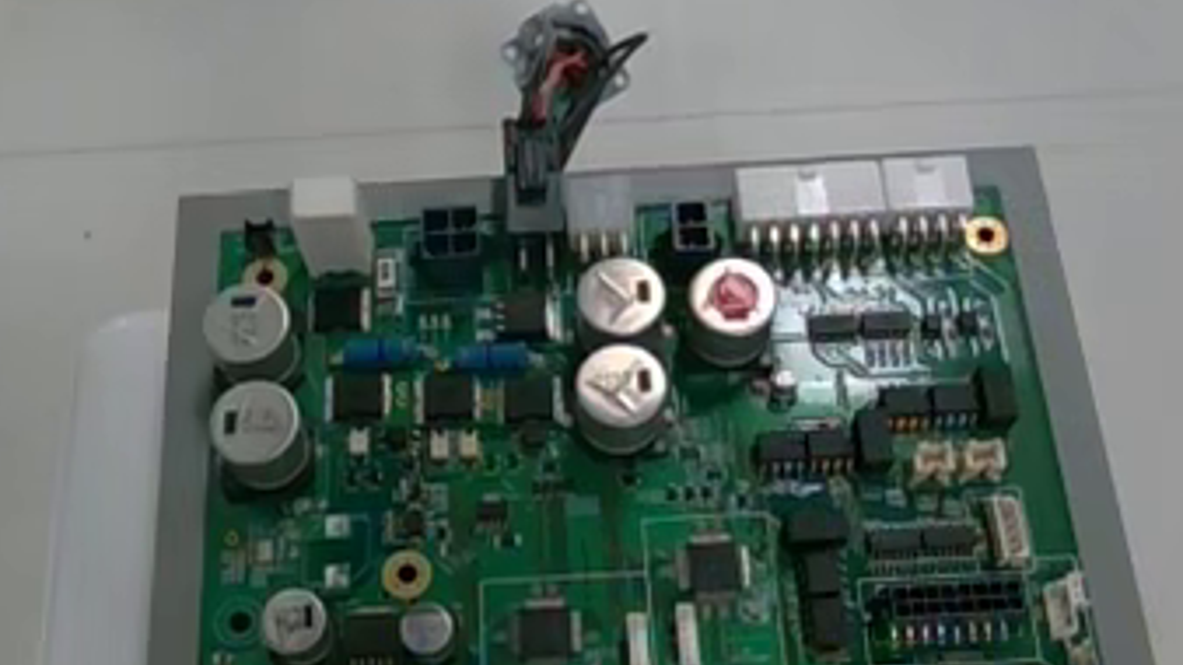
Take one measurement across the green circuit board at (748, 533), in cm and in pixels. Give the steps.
Actual size ≈ 17.0 cm
Edges: (205, 562), (1068, 517)
Size in the image = √((1068 - 205)² + (562 - 517)²) = 864 px
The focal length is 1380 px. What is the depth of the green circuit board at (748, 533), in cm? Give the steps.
Distance from the camera = focal length · actual size / size in the image = 1380 · 17.0 / 864 = 27.2 cm
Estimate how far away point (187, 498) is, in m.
0.28
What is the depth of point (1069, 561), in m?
0.27
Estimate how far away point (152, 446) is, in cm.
31.5
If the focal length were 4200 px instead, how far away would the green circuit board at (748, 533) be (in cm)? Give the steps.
Distance from the camera = focal length · actual size / size in the image = 4200 · 17.0 / 864 = 82.6 cm
